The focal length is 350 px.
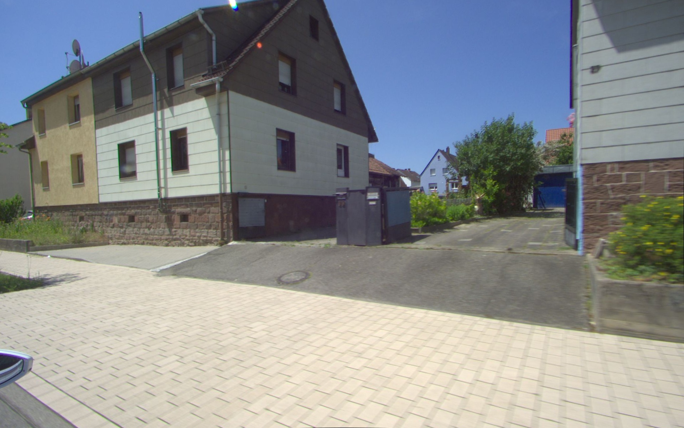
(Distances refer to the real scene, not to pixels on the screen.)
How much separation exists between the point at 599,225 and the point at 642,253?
2.21 metres

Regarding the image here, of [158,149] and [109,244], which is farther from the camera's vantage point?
[109,244]

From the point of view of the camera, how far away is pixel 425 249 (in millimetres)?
7814

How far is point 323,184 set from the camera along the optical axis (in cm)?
1523

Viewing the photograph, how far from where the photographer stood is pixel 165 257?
34.5ft

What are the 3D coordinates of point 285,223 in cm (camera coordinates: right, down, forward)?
(-214, 9, 1325)

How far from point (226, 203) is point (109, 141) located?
8156 millimetres

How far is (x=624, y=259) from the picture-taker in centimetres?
417

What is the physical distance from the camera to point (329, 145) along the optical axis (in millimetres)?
15629

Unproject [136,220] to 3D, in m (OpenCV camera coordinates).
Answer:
(-8.70, 0.02, 14.75)

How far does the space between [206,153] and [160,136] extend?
9.20 feet

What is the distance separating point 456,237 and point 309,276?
444cm

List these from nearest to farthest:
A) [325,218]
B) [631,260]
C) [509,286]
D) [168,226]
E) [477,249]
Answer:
1. [631,260]
2. [509,286]
3. [477,249]
4. [168,226]
5. [325,218]

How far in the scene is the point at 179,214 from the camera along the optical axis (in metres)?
12.9

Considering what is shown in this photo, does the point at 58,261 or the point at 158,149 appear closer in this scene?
the point at 58,261

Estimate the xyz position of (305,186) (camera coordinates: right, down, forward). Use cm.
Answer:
(-149, -135, 1422)

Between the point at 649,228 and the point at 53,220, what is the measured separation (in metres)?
21.2

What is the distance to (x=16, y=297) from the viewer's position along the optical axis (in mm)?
6554

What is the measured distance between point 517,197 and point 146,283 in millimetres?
18053

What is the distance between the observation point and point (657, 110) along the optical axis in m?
5.65

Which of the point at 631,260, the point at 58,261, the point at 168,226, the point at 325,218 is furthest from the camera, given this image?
the point at 325,218

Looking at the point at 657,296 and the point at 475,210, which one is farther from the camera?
the point at 475,210

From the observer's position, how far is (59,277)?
8.37 meters
